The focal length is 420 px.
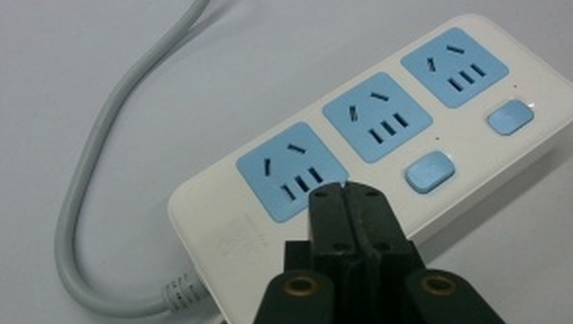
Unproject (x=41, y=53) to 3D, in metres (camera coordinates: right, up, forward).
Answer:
(-0.146, 0.065, 0.264)

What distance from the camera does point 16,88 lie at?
0.827 feet

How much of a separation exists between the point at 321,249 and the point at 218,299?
0.085m

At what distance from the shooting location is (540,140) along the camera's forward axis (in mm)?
160

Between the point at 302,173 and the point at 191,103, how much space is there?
93 mm

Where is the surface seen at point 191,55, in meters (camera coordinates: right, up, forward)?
(-0.054, 0.061, 0.248)

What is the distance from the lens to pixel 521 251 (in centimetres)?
16.9

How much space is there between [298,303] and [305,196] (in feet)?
0.326

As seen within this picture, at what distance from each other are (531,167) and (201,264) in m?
0.150

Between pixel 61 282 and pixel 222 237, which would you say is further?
pixel 61 282

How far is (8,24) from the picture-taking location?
28.1 cm

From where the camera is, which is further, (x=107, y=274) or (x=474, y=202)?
(x=107, y=274)

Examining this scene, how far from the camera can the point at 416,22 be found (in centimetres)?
23.9

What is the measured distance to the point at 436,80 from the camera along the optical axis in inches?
7.06

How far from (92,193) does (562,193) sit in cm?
22.0

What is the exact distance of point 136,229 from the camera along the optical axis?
0.198 metres

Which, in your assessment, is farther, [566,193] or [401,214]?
[566,193]

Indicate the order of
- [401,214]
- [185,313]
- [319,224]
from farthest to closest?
[185,313], [401,214], [319,224]

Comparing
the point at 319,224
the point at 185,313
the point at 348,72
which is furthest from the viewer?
the point at 348,72

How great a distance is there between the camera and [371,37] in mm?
237

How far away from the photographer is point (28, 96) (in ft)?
0.814

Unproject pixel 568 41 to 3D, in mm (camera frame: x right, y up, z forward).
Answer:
(150, 64, 219)

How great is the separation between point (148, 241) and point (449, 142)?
0.453ft
